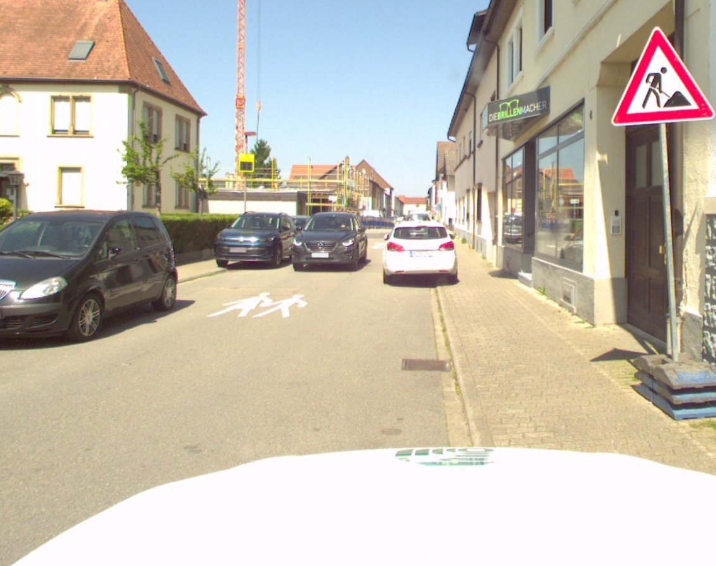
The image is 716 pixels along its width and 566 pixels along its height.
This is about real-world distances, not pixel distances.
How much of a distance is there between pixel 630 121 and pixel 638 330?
384 centimetres

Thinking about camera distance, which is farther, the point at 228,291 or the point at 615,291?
the point at 228,291

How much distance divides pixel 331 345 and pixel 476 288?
6.04 metres

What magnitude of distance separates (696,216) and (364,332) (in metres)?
4.67

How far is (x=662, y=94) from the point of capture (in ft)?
14.6

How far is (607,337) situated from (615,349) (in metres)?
0.65

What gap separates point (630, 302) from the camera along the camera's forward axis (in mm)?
7902

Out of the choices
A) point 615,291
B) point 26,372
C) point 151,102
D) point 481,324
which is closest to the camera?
point 26,372

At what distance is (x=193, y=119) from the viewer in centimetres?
3934

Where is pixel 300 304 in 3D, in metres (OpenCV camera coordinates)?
(-0.92, 0.34, 11.11)

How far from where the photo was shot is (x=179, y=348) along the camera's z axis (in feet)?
24.7

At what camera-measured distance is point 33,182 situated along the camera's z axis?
3158 cm

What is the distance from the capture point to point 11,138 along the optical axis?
3165 cm

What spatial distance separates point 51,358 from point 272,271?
36.0 ft

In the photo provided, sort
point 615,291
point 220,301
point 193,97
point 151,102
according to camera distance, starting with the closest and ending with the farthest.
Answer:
point 615,291 → point 220,301 → point 151,102 → point 193,97

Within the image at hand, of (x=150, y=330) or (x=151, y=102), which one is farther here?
(x=151, y=102)

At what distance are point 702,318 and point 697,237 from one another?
71 centimetres

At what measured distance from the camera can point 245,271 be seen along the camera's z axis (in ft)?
58.2

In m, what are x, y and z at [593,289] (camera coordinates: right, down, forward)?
(3.27, 0.09, 8.10)

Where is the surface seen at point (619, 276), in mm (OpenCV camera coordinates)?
(3633, -81, 8039)

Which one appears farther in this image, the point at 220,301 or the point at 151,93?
the point at 151,93

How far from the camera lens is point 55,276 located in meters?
7.72

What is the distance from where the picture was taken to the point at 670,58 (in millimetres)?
4415
